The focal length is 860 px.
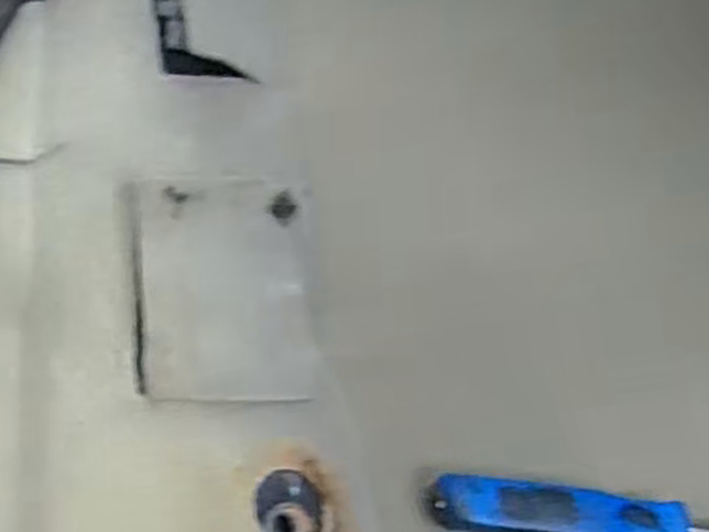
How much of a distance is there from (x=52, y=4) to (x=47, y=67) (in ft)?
0.134

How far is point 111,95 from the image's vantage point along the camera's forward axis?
405 mm

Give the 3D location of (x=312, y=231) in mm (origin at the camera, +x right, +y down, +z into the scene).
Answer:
(-21, -16, 410)

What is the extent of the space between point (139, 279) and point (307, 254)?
0.267ft

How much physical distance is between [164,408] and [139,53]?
0.580 ft

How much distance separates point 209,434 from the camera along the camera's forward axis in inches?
13.72

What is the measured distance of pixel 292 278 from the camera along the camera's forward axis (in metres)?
0.395

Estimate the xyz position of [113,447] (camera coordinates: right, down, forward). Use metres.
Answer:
(-0.096, 0.074, 0.342)

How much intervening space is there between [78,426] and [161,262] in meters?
0.076

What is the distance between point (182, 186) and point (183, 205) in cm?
1.1

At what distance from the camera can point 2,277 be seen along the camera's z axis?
1.261 feet

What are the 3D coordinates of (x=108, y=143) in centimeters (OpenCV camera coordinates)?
(-11.7, -5.8, 39.7)

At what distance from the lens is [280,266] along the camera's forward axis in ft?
1.286

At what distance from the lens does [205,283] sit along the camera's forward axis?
1.195 feet

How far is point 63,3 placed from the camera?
1.407ft

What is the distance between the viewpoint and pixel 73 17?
42.4 cm

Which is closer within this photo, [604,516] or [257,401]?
[257,401]

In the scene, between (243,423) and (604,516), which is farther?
(604,516)

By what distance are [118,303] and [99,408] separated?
0.046 meters

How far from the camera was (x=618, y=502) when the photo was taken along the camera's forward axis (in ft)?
1.344
